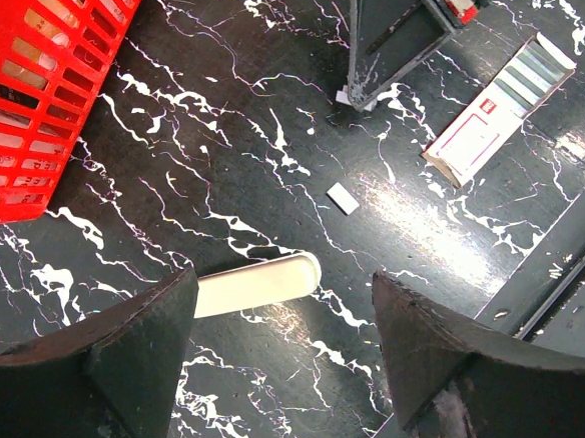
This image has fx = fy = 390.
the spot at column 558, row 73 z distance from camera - 0.31 meters
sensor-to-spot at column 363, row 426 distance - 0.31 meters
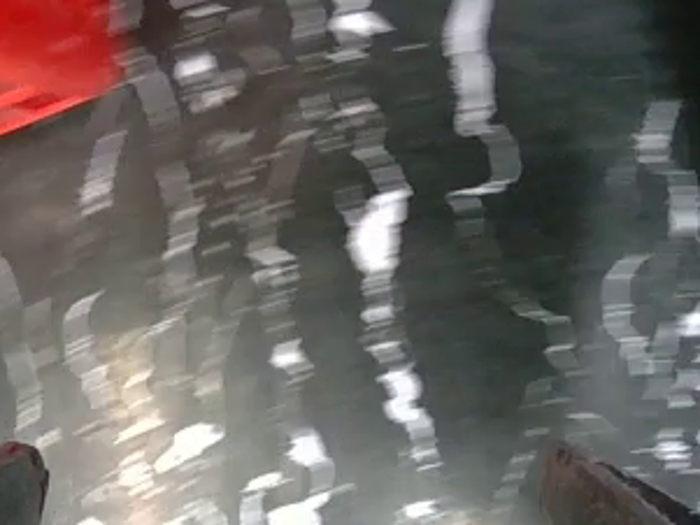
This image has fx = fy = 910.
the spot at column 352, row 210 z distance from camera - 0.32 meters
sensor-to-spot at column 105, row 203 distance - 0.32 meters
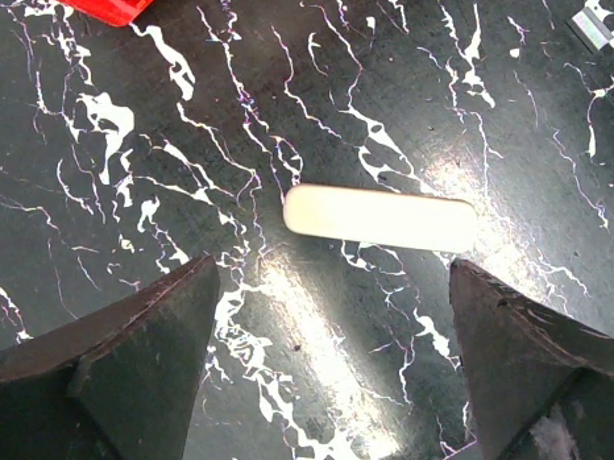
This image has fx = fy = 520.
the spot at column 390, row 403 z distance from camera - 0.32 meters
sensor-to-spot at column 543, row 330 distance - 0.09 meters
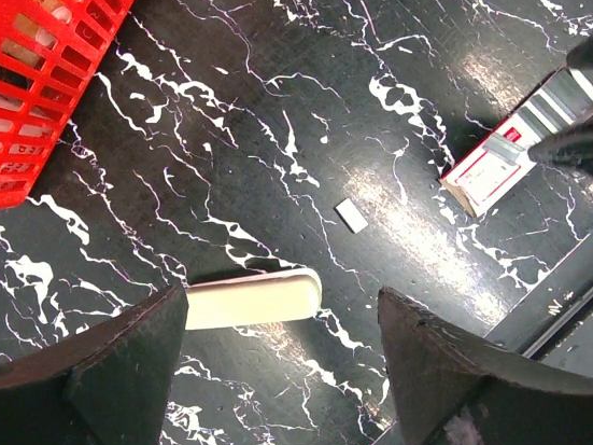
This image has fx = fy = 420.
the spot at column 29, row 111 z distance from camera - 0.26 meters
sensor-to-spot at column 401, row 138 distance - 0.33 meters
